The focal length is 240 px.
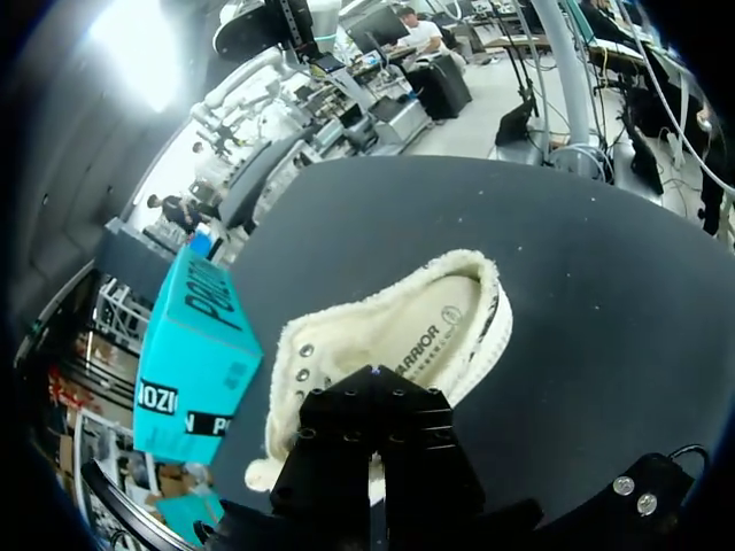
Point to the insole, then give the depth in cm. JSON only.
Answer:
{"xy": [448, 326], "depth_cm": 16.0}

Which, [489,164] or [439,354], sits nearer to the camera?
[439,354]

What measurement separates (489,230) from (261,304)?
14.10 inches

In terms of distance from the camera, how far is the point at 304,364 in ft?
0.432

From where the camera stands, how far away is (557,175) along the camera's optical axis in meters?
0.185

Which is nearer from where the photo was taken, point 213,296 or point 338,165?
point 213,296

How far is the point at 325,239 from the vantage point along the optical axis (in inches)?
14.05

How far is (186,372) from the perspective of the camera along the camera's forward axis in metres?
0.227

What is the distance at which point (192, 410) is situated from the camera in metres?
0.239

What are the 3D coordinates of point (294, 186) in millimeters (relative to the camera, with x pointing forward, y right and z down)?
(595, -214, -259)

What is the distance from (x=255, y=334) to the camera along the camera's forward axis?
34.7 centimetres

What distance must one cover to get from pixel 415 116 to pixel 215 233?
1.735 m

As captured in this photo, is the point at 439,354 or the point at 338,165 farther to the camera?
the point at 338,165

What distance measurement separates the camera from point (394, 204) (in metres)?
0.305

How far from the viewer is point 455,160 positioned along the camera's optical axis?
28.4cm

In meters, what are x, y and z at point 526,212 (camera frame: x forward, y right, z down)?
(0.192, 0.146, -0.066)

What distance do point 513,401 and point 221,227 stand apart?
149.8cm

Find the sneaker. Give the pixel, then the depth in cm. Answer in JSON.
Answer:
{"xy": [425, 326], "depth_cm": 16.4}

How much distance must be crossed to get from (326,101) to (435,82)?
2.108 metres
